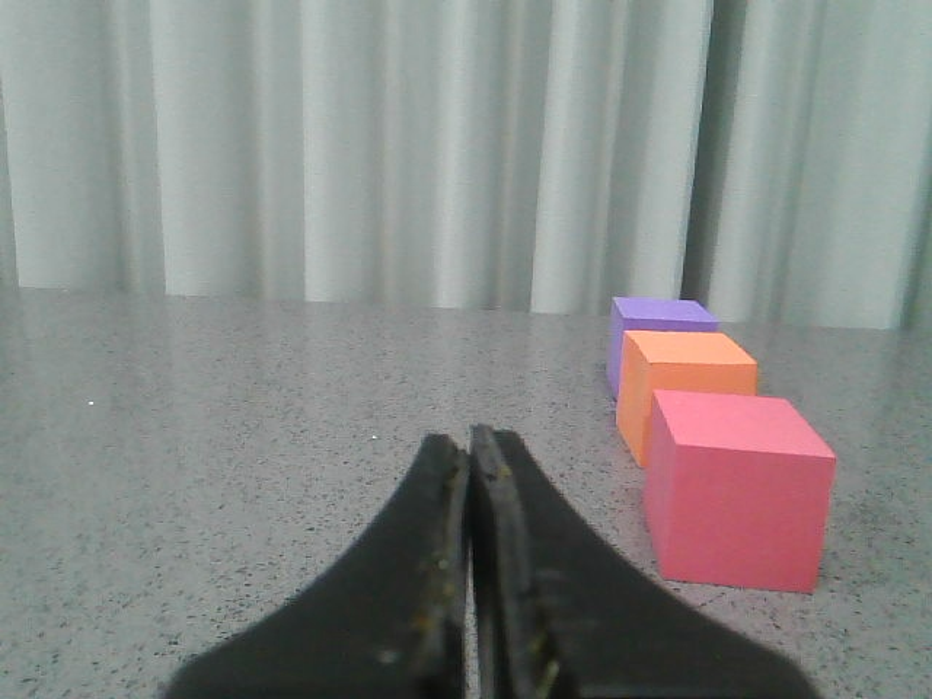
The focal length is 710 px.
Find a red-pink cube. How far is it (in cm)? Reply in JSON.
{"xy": [743, 472], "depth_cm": 27.6}
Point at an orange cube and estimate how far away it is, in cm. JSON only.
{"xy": [707, 363], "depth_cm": 37.2}
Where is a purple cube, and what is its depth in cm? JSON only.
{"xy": [632, 313], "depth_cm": 47.1}
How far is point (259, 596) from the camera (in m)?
0.273
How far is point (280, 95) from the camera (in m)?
0.688
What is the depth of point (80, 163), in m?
0.706
